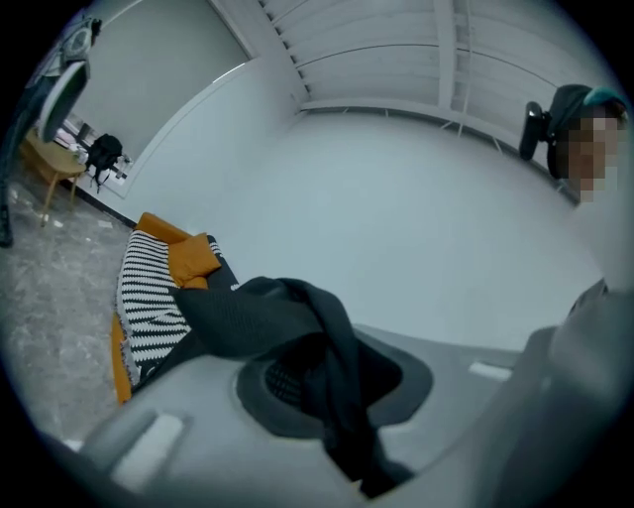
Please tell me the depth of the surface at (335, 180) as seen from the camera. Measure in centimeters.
108.6 cm
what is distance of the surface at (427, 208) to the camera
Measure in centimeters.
76.9 cm
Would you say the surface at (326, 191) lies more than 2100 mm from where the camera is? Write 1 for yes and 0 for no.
0
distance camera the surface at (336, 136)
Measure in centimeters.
134.1 cm
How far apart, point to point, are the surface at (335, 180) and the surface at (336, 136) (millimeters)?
712 mm
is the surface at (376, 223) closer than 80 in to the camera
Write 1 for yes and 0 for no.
1
